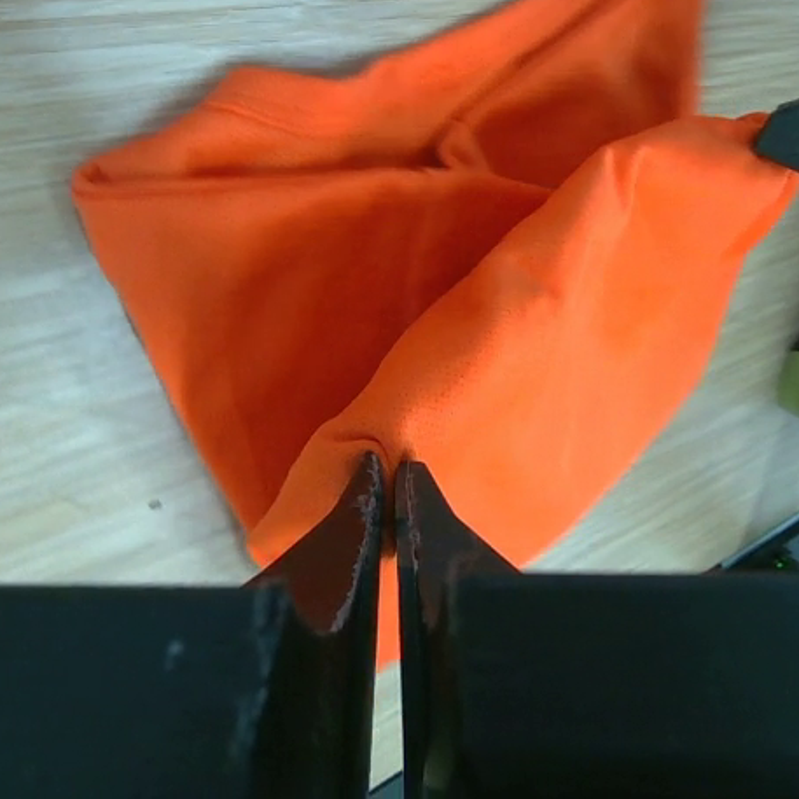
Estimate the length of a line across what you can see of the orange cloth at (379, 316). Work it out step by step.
True size ~ 19.2 cm
Opposite edges: (173, 402), (758, 159)
Size in pixels = sqrt((758 - 173)**2 + (402 - 159)**2) = 633 px
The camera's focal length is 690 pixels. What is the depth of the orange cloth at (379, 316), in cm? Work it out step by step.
Depth = focal length * true size / size in pixels = 690 * 19.2 / 633 = 20.9 cm
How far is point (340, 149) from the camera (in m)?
0.194
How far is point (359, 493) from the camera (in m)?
0.117
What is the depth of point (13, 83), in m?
0.153
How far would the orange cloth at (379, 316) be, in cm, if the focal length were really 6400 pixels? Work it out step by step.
Depth = focal length * true size / size in pixels = 6400 * 19.2 / 633 = 194.1 cm
